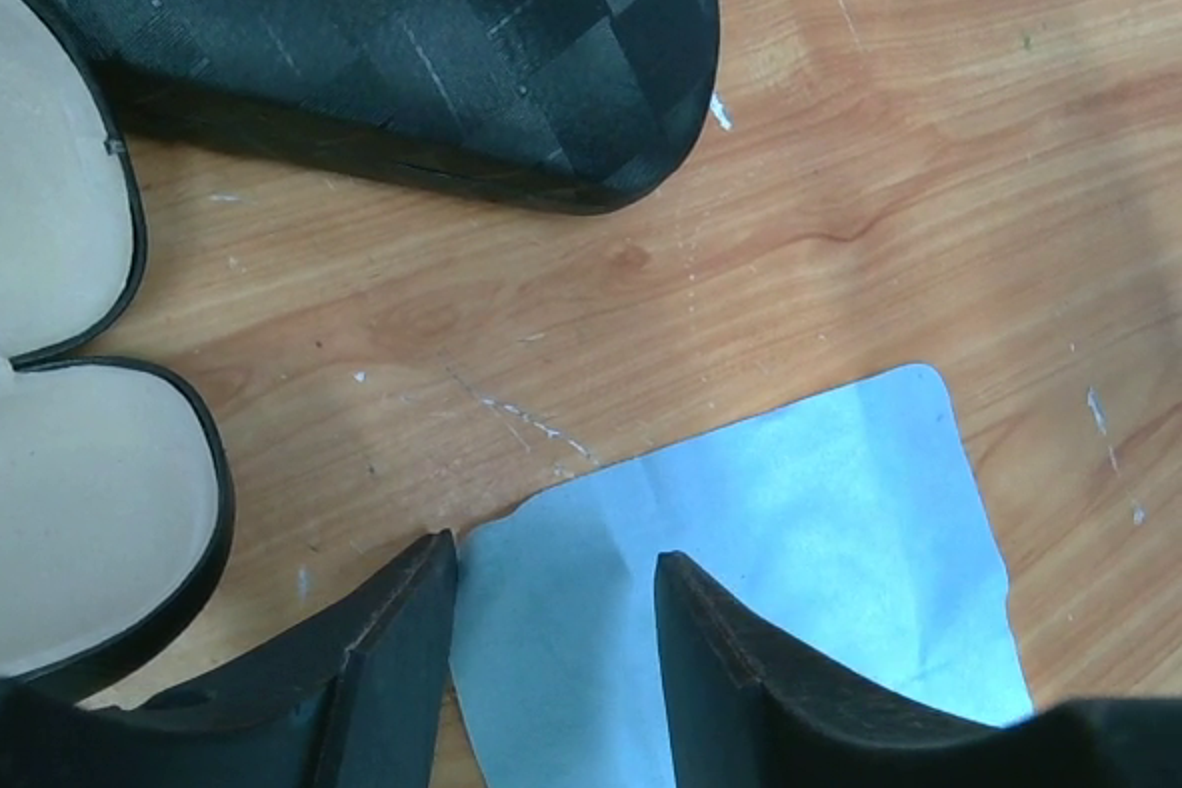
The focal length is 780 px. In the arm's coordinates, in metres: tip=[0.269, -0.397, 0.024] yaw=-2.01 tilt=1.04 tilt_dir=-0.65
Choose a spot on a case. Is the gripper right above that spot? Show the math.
Case: pixel (69, 505)
Spot straight below the gripper: (533, 564)
Error right in the image ~ -0.081 m
Error up in the image ~ 0.007 m
Image right, in the arm's axes = (cos(yaw), sin(yaw)) = (cos(-2.01), sin(-2.01)) = (-0.425, -0.905)
Image up, in the arm's axes = (-sin(yaw), cos(yaw)) = (0.905, -0.425)
Move = error right * image right + error up * image up = -0.081 * (-0.425, -0.905) + 0.007 * (0.905, -0.425) = (0.041, 0.070) m
Target = tip + move = (0.269, -0.397) + (0.041, 0.070) = (0.310, -0.327) m
Distance to move = sqrt(0.041**2 + 0.070**2) = 0.081 m
Lined up (within 0.02 m)? 0.081 >= 0.02, so no
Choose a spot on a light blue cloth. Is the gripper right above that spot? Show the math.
Light blue cloth: pixel (833, 509)
Spot straight below the gripper: (533, 564)
Error right in the image ~ 0.074 m
Error up in the image ~ 0.015 m
Image right, in the arm's axes = (cos(yaw), sin(yaw)) = (cos(-2.01), sin(-2.01)) = (-0.425, -0.905)
Image up, in the arm's axes = (-sin(yaw), cos(yaw)) = (0.905, -0.425)
Move = error right * image right + error up * image up = 0.074 * (-0.425, -0.905) + 0.015 * (0.905, -0.425) = (-0.018, -0.073) m
Target = tip + move = (0.269, -0.397) + (-0.018, -0.073) = (0.251, -0.470) m
Distance to move = sqrt((-0.018)**2 + (-0.073)**2) = 0.075 m
Lined up (within 0.02 m)? 0.075 >= 0.02, so no
